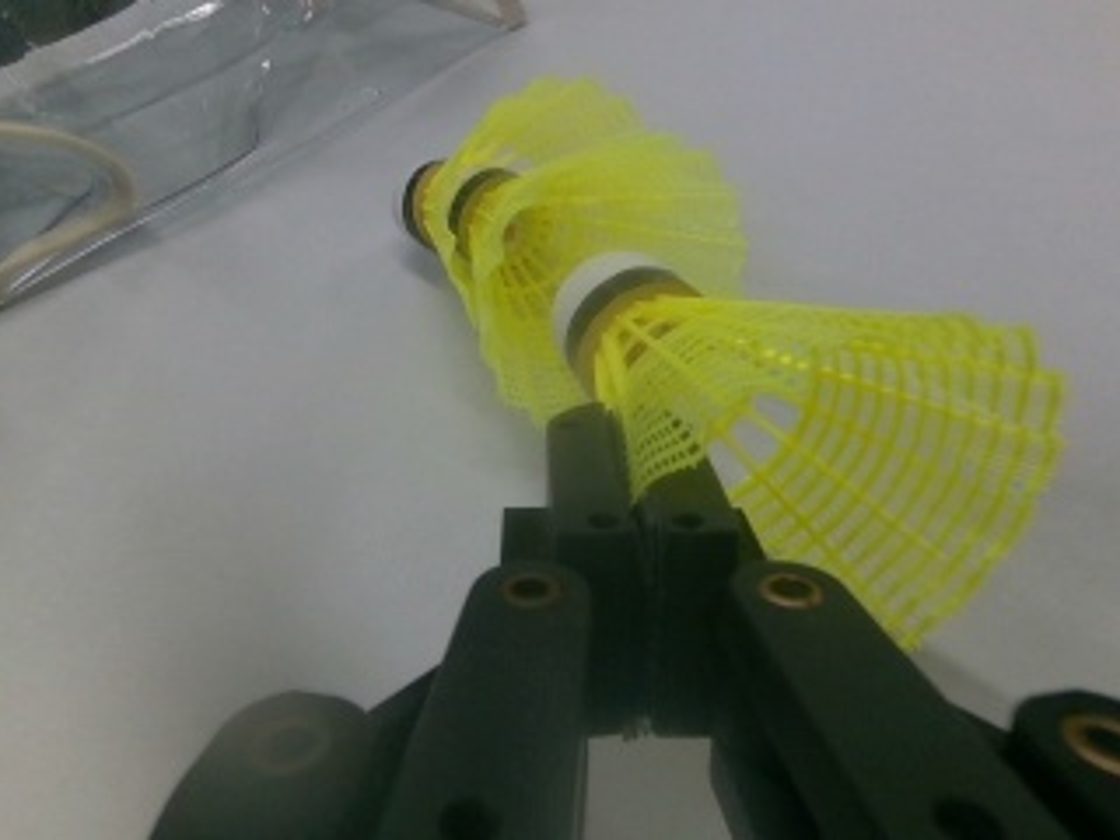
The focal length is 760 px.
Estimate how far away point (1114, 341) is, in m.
0.165
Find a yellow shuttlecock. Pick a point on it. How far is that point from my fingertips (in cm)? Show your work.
Where the fingertips would meet: at (605, 463), depth ~ 11.2 cm
Yellow shuttlecock: at (869, 418), depth ~ 12.4 cm
Forward = object depth - fingertip depth = 12.4 - 11.2 = 1.2 cm
Right of the fingertips ~ 4.4 cm
Down from the fingertips ~ -0.7 cm
Distance = sqrt(forward**2 + right**2 + down**2) = sqrt(1.2**2 + 4.4**2 + (-0.7)**2) = 4.6 cm
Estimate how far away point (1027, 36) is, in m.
0.245
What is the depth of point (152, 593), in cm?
17.4
